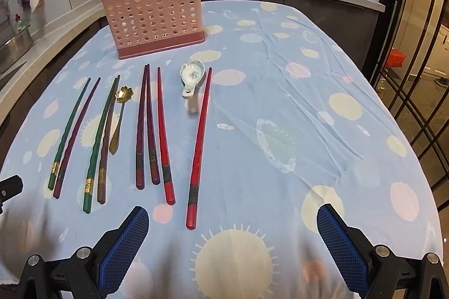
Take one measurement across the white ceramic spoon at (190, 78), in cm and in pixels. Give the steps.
Actual span ≈ 3.1 cm
Endpoints: (181, 80), (203, 77)
Span in pixels = √((203 − 181)² + (80 − 77)²) = 22 px
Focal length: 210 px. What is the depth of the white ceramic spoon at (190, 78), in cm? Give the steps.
Distance = focal length × actual span ÷ span in pixels = 210 × 3.1 ÷ 22 = 29.6 cm
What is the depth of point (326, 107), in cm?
25.0
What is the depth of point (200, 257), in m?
0.148
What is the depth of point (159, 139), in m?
0.220
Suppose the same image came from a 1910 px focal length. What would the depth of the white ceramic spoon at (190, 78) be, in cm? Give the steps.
Distance = focal length × actual span ÷ span in pixels = 1910 × 3.1 ÷ 22 = 269.1 cm
